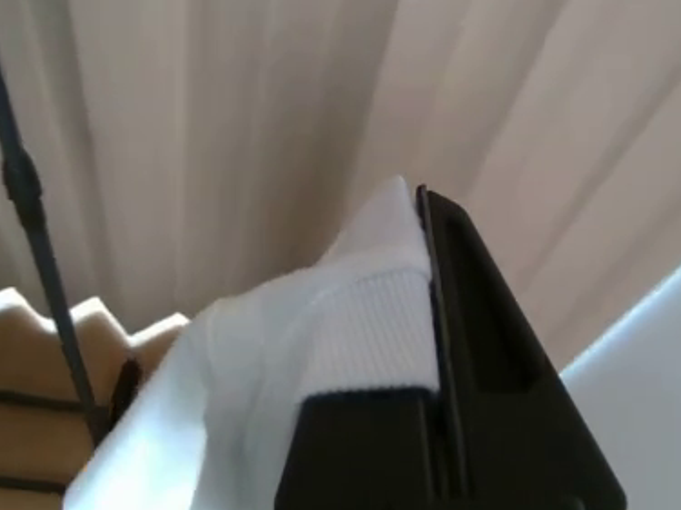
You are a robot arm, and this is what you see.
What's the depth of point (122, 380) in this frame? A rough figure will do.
52in.
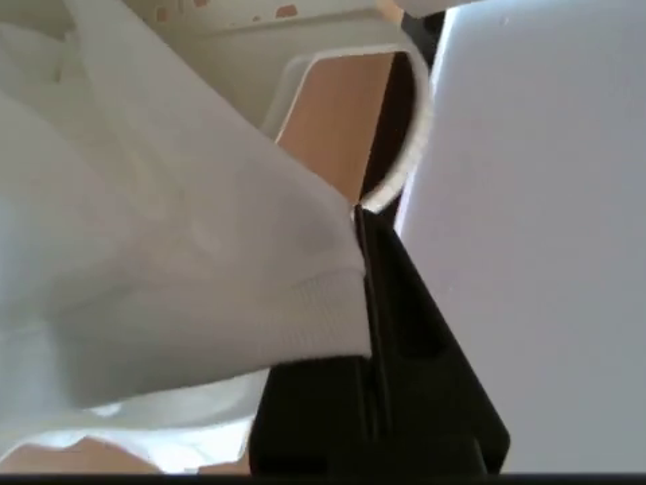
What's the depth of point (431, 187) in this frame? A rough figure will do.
27in.
